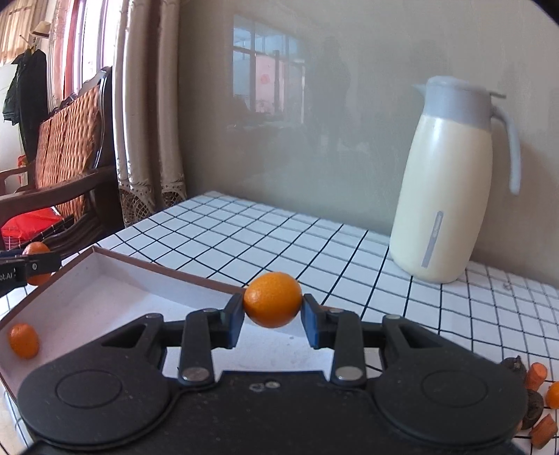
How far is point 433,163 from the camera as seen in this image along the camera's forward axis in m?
0.268

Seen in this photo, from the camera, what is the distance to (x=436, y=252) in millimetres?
295

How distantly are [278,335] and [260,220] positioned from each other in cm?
27.2

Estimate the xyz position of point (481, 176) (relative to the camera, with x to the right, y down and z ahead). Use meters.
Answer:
(0.260, -0.077, 0.241)

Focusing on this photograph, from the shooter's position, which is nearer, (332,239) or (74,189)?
(332,239)

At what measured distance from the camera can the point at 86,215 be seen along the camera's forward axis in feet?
2.226

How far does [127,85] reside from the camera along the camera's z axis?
475mm

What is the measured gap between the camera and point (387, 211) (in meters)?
0.446

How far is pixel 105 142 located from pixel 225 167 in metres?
0.405

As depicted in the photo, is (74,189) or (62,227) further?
(62,227)

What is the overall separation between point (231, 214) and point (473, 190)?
16.54 inches

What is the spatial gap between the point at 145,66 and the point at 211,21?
0.197 m

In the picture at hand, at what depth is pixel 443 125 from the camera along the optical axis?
24.6 cm

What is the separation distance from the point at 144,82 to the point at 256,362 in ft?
2.082

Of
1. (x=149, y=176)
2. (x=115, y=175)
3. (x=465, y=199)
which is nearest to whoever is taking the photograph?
(x=465, y=199)

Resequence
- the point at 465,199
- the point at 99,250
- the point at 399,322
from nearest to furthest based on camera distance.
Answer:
the point at 399,322, the point at 465,199, the point at 99,250

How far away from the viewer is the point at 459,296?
288 mm

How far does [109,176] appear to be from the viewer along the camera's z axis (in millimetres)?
644

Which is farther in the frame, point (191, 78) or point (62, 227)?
point (62, 227)

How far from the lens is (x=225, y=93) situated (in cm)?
52.9

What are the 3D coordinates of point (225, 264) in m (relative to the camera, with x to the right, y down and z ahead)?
(-0.066, 0.036, 0.362)

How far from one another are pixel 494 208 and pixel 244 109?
538 millimetres

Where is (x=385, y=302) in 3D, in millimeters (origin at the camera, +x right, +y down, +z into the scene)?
(138, 78, 294)
